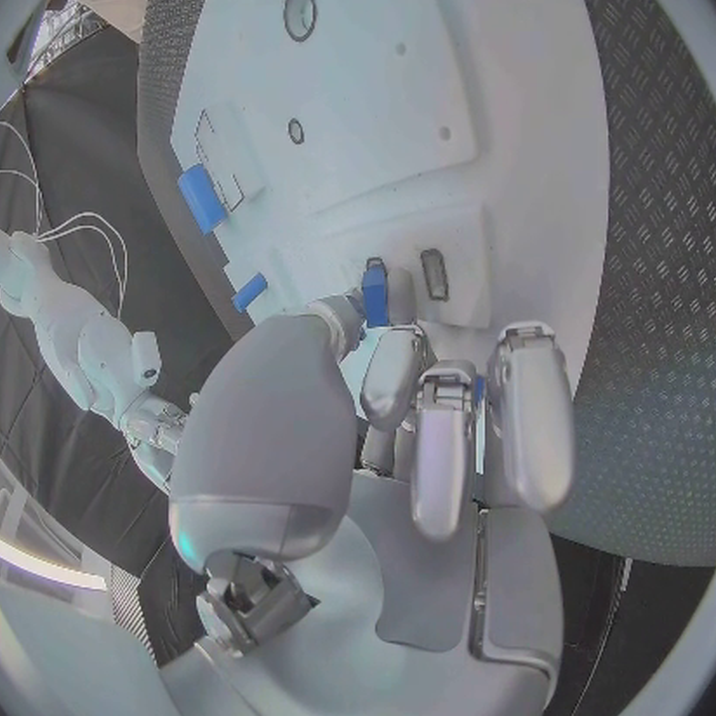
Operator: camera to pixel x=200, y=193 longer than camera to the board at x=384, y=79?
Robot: yes
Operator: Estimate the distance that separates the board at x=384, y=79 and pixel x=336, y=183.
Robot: around 5.2 centimetres
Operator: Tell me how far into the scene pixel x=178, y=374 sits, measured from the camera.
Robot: around 87.7 centimetres
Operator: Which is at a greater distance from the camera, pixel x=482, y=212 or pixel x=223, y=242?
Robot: pixel x=223, y=242
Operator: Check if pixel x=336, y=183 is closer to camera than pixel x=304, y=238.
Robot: yes
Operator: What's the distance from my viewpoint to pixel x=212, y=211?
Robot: around 20.0 centimetres
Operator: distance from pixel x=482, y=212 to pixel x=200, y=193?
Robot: around 25.3 centimetres
